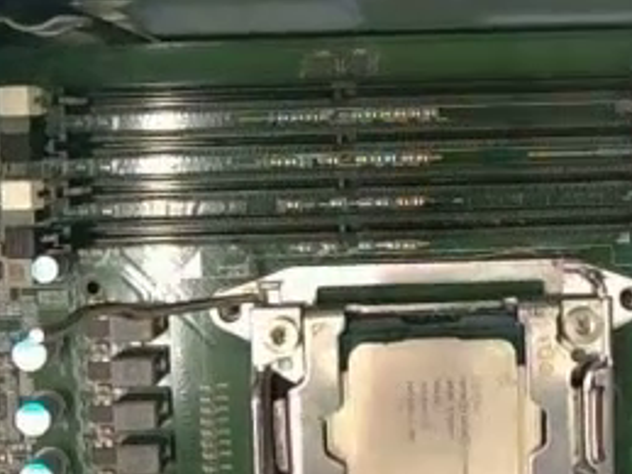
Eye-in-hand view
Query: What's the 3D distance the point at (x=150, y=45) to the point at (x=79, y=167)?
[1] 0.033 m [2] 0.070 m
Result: 1
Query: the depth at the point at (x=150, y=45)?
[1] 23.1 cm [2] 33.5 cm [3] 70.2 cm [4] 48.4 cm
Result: 1
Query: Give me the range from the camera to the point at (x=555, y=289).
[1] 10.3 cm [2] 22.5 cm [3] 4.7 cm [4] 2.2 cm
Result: 2
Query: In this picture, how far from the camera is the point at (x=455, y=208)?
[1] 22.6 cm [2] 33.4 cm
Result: 1
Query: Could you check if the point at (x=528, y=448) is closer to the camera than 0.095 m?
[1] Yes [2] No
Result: 2
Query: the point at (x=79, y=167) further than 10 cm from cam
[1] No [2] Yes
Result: 2
